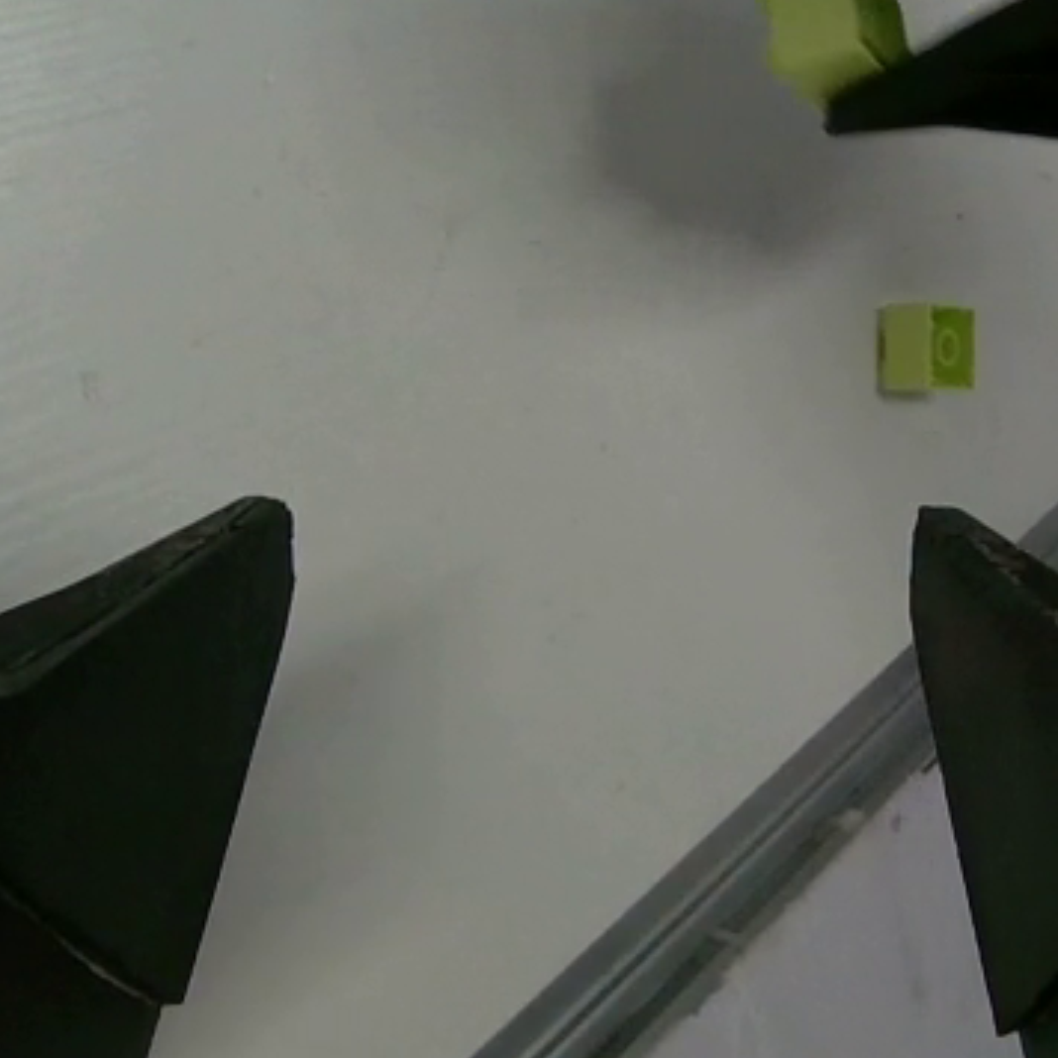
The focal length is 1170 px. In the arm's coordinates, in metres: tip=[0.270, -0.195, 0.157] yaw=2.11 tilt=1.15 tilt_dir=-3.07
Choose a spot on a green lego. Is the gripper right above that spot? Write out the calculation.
Green lego: pixel (833, 19)
Where the gripper would land: (149, 502)
Offset right in the picture ≈ 0.105 m
Offset up in the picture ≈ 0.106 m
Picture right, in the arm's axes = (cos(yaw), sin(yaw)) = (cos(2.11), sin(2.11)) = (-0.513, 0.858)
Picture up, in the arm's axes = (-sin(yaw), cos(yaw)) = (-0.858, -0.513)
Move = offset right × picture right + offset up × picture up = 0.105 × (-0.513, 0.858) + 0.106 × (-0.858, -0.513) = (-0.145, 0.036) m
Target = tip + move = (0.270, -0.195) + (-0.145, 0.036) = (0.125, -0.159) m
Distance to move = √((-0.145)² + 0.036²) = 0.149 m
Lined up (within 0.02 m)? 0.149 ≥ 0.02, so no
